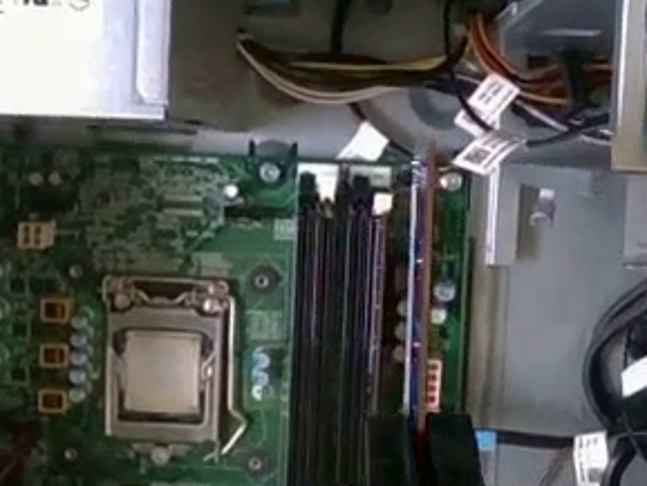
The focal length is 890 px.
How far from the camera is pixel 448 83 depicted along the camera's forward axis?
34.9cm

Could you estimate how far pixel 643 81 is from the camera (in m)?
0.203

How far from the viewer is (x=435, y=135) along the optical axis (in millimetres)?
361

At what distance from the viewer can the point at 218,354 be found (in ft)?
1.176

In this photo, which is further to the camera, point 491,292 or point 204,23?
point 491,292

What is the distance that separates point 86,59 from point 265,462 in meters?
0.209

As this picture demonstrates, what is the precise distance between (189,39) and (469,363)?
198mm

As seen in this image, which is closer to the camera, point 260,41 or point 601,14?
point 601,14

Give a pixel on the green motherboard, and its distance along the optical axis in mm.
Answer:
(34, 307), 363 mm

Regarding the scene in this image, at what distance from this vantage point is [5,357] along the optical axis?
14.36 inches

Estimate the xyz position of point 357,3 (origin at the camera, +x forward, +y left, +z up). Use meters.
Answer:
(0.356, -0.014, 0.098)

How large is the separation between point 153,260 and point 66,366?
0.179 feet

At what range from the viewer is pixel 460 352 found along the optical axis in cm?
36.9

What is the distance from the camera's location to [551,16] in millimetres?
260

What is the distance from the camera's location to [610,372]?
376mm

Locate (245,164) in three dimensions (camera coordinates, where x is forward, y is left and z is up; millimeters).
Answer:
(355, 31, 32)

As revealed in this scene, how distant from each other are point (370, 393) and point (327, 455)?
32 mm

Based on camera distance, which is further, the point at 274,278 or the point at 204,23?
the point at 274,278
